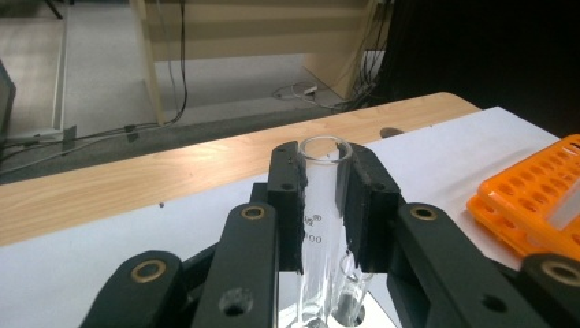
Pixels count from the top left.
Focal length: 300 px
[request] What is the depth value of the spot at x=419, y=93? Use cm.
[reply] Approx. 144 cm.
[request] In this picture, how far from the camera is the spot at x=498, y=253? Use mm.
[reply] Approx. 288 mm.
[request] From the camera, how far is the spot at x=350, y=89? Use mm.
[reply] Approx. 1933 mm.
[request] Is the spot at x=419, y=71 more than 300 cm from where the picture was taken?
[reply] No.
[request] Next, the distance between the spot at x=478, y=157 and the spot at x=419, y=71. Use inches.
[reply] Approx. 44 in.
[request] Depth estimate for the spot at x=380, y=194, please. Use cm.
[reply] Approx. 8 cm.
